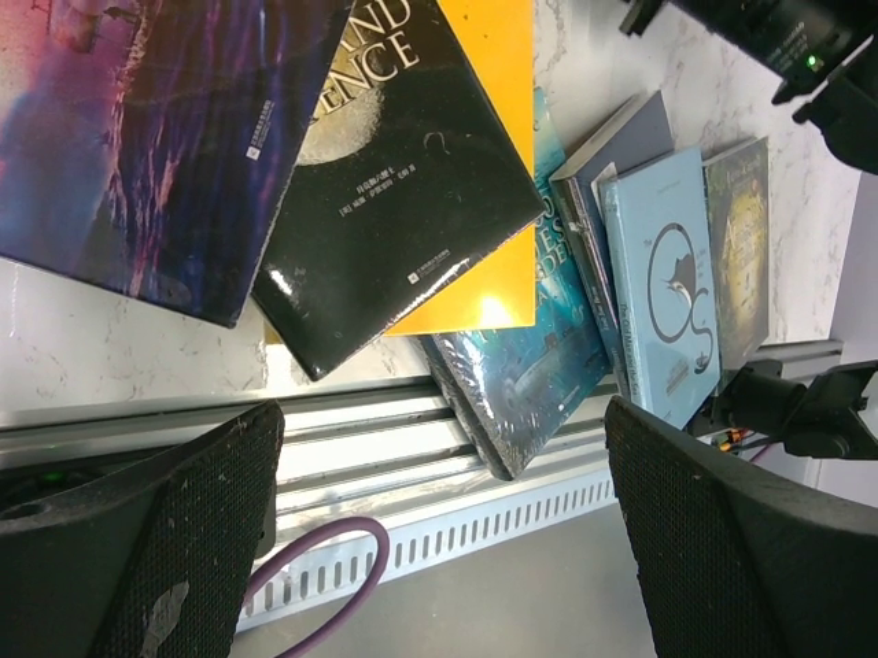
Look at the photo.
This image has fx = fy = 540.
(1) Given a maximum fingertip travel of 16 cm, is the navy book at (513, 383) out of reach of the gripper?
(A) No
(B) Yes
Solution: (B)
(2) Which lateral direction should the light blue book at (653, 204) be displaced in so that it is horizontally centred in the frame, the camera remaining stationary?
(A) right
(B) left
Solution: (B)
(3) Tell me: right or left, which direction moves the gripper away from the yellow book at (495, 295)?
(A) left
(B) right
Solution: (A)
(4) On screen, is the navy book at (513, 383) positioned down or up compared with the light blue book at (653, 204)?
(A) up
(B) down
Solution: (B)
